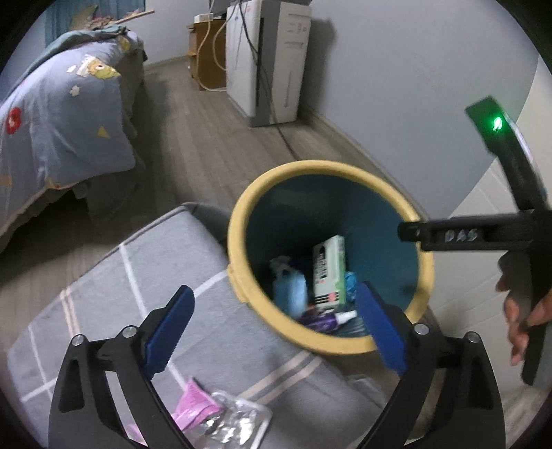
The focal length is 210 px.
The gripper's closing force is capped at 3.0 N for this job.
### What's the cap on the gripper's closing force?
3.0 N

### Please tell me the depth of pixel x=98, y=178 as seen from the camera. Answer in mm.
about 422 mm

### Ranking the spot at x=138, y=276 and the green box at x=329, y=273 by distance from the camera, which comes out farther?
the green box

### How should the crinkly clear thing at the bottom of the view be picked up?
Pinch it gently by a raised edge, since it looks light and easy to crush.

### Say which is more distant from the camera: the spot at x=290, y=290 or the bin at x=242, y=221.
the spot at x=290, y=290

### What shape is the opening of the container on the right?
Round, like a circle

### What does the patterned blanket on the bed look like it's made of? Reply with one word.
Fabric

